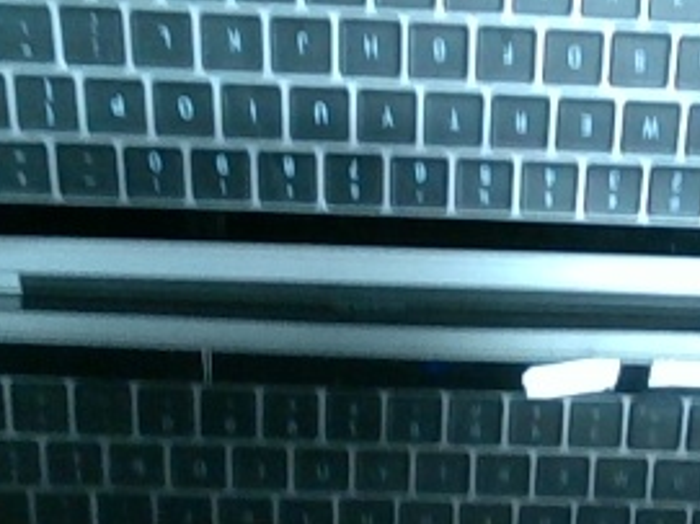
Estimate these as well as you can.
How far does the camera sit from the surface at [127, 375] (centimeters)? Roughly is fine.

25 centimeters

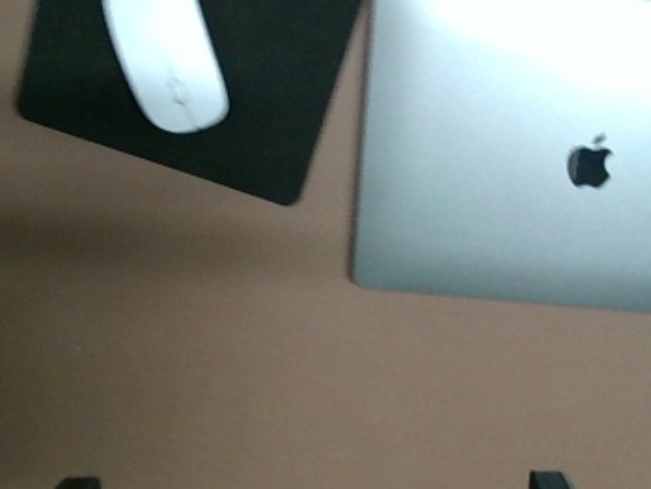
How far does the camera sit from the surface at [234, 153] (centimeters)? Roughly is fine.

50 centimeters

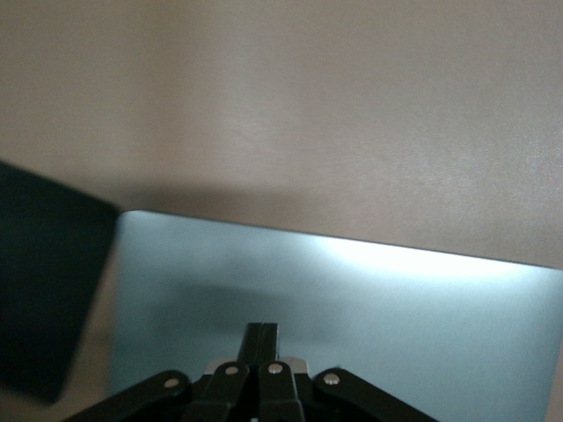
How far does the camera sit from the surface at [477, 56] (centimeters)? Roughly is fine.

22 centimeters

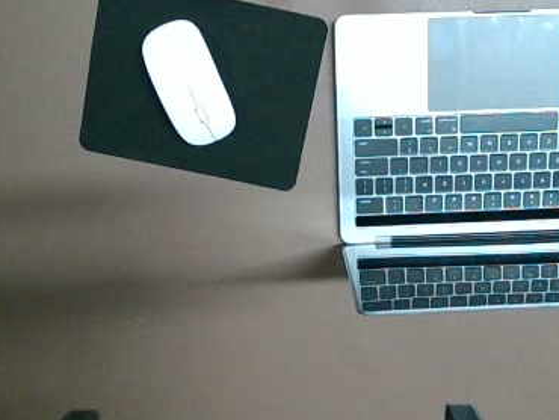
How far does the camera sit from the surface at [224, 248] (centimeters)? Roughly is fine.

57 centimeters

